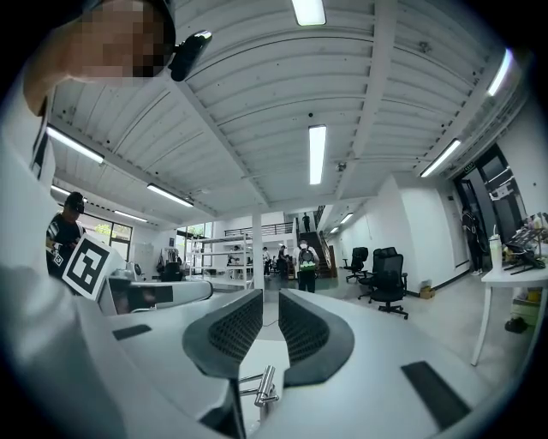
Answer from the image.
Looking at this photo, what's the depth of the spot at (294, 169)?

It's 2.62 metres away.

From the viewpoint of this shot, is the spot at (259, 157) under 5 metres away?

Yes.

Is the spot at (364, 132) at less than 2.7 metres from the camera?

Yes.

The spot at (294, 169) is how far from the spot at (213, 165)?

approx 1.65 metres

How far away does the spot at (213, 165) sit from the point where this was shot?

Around 2.30 metres.

Tell me the distance from the camera to the spot at (314, 151).

Maybe 1.65 metres.

closer to camera: the spot at (218, 168) or the spot at (359, 294)?

That's the spot at (218, 168).

